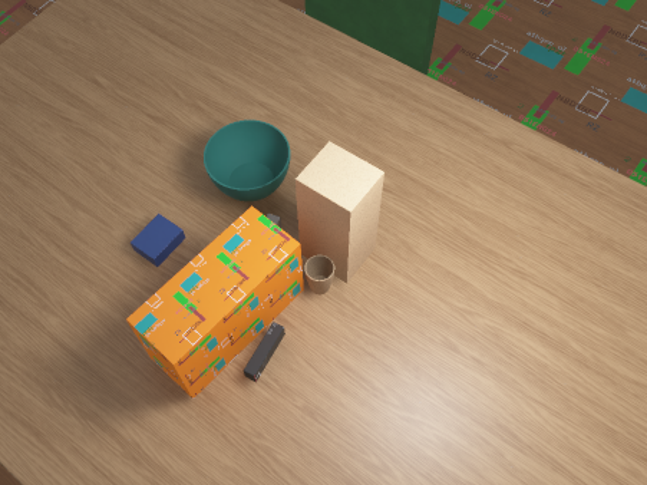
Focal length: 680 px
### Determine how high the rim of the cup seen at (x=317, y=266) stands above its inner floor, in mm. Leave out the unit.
54

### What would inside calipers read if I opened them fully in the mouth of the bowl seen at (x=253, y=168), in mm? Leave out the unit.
138

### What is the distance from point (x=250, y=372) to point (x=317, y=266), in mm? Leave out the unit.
201

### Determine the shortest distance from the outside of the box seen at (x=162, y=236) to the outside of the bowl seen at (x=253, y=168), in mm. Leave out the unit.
90

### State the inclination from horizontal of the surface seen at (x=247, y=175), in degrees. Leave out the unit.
0

